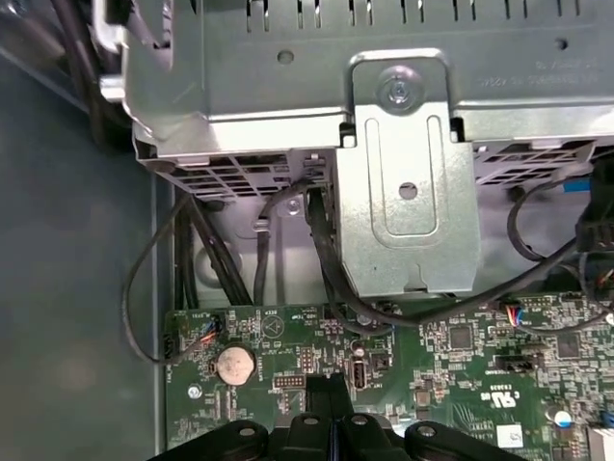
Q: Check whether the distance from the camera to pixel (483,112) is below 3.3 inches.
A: No.
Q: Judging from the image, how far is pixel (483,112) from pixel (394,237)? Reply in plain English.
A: The distance is about 2.2 inches.
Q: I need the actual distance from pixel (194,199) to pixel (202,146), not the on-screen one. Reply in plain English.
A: roughly 3.3 inches
